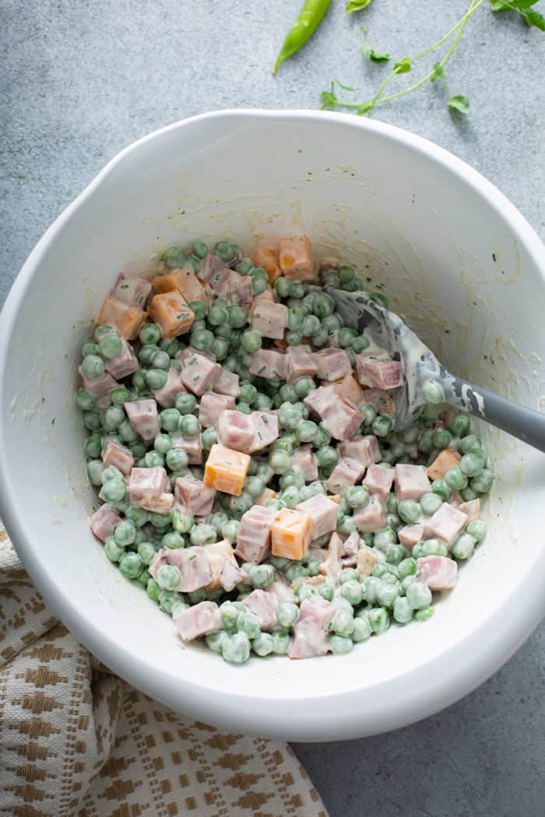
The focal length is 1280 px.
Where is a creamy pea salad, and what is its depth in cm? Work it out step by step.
Pixel: (268, 457)
Edge pixels: (125, 275), (402, 624)
Span in the image = sqrt((402 - 125)**2 + (624 - 275)**2) = 446 px
Actual span ~ 17.6 cm
Depth = focal length * actual span / span in the image = 1280 * 17.6 / 446 = 50.5 cm
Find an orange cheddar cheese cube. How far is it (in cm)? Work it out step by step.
Pixel: (291, 534)
Edge pixels: (286, 558), (295, 510)
Span in the image = sqrt((295 - 286)**2 + (558 - 510)**2) = 49 px
Actual span ~ 1.8 cm
Depth = focal length * actual span / span in the image = 1280 * 1.8 / 49 = 47.0 cm
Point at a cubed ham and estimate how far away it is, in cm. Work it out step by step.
Pixel: (254, 534)
Edge pixels: (248, 561), (261, 506)
Span in the image = sqrt((261 - 248)**2 + (561 - 506)**2) = 57 px
Actual span ~ 2.2 cm
Depth = focal length * actual span / span in the image = 1280 * 2.2 / 57 = 49.4 cm
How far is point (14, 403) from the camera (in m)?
0.460
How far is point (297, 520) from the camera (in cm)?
48.3
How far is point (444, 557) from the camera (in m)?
0.483
